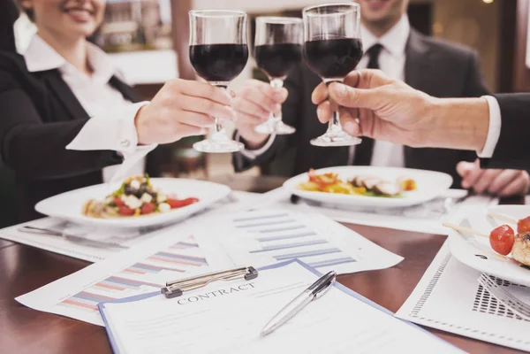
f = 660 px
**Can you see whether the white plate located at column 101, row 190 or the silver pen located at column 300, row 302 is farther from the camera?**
The white plate

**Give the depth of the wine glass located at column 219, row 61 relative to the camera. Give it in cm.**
About 78.3 centimetres

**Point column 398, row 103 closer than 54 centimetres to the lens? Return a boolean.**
False

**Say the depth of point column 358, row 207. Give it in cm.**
About 92.7 centimetres

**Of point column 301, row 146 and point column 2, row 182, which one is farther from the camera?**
Point column 301, row 146

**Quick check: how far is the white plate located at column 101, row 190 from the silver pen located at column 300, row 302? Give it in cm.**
About 50.2 centimetres

